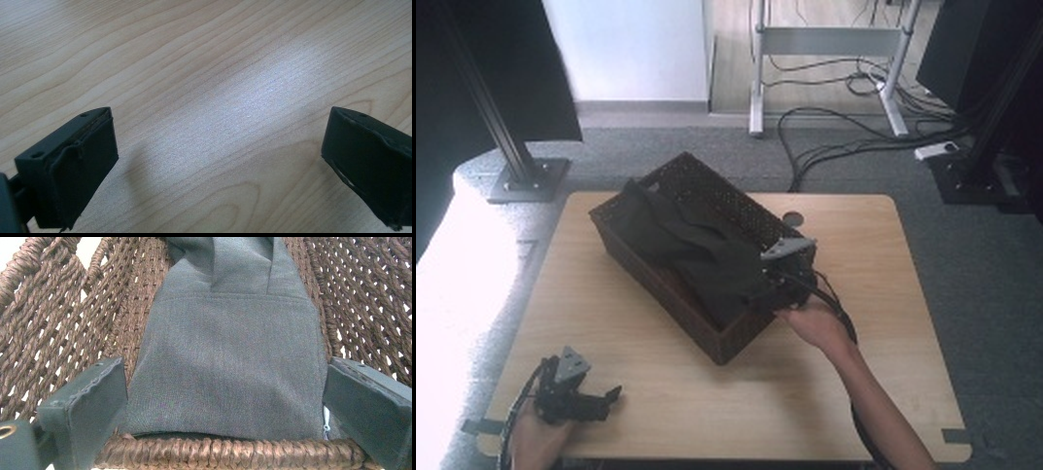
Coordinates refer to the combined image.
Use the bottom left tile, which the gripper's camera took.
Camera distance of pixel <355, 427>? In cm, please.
Pixel <355, 427> sits about 7.5 cm away.
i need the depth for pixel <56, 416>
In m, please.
Somewhere near 0.056 m.
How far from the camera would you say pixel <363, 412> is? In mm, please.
Roughly 72 mm.
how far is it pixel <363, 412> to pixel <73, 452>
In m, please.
Close to 0.093 m.
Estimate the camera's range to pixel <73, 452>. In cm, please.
Pixel <73, 452> sits about 5.9 cm away.
